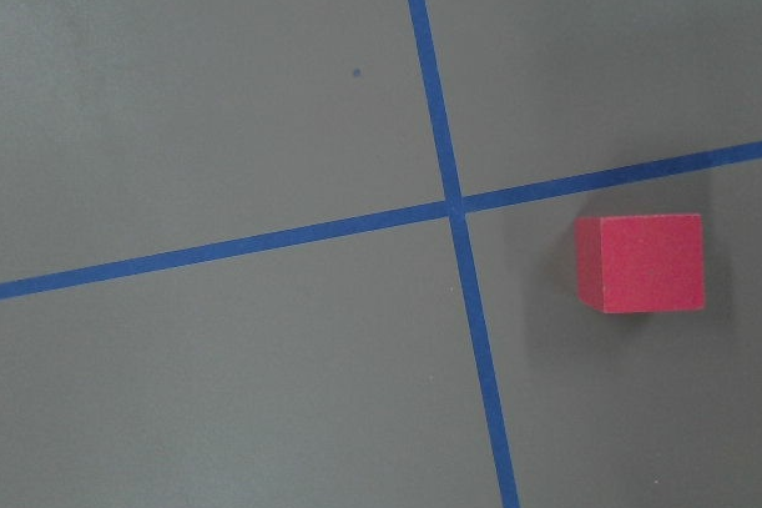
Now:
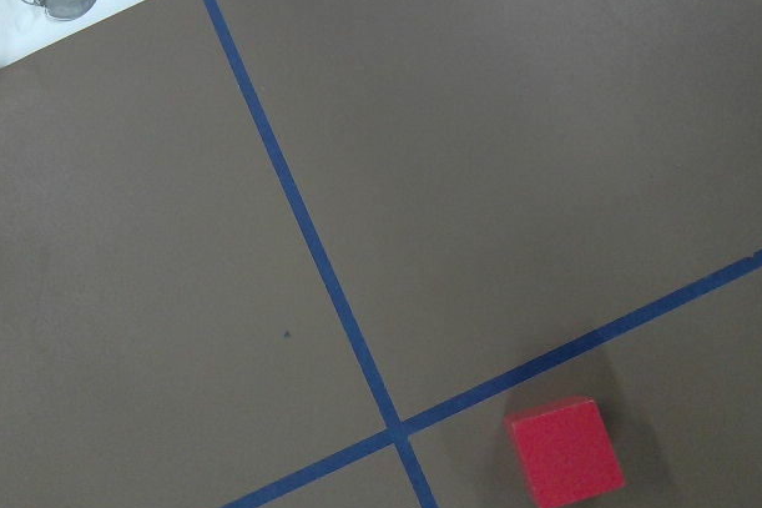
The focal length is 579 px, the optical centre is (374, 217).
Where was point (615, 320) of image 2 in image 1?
[732, 146]
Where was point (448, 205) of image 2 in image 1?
out of view
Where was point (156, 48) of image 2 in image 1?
out of view
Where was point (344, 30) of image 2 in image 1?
out of view
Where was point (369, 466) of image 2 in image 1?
[417, 233]
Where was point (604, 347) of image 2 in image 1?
[709, 172]
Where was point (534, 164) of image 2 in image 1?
out of view
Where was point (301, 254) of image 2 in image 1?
out of view
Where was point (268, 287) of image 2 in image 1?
[346, 13]
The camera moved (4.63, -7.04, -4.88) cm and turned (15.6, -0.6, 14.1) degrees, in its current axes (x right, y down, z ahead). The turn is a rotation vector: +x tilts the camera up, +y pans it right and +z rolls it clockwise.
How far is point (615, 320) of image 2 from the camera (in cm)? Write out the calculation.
Same point in image 1: (732, 146)
Lens distortion: small
Without the rotation = (732, 146) rotated by (-15.6, 0.6, -14.1) degrees = (726, 217)
Disparity in x = 726 - 615 = 111 px
Pixels from centre = 726 - 374 = 352 px
Depth = (focal length · move right - pixels from centre · move ahead) / disparity = (579 · 4.63 - 352 · (-4.88)) / 111 = (2680.77 - (-1717.76)) / 111 = 4398.53 / 111 = 39.6 cm
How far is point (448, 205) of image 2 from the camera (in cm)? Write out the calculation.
Same point in image 1: out of view, so can't triangulate
Estimated depth ≈ 42.7 cm
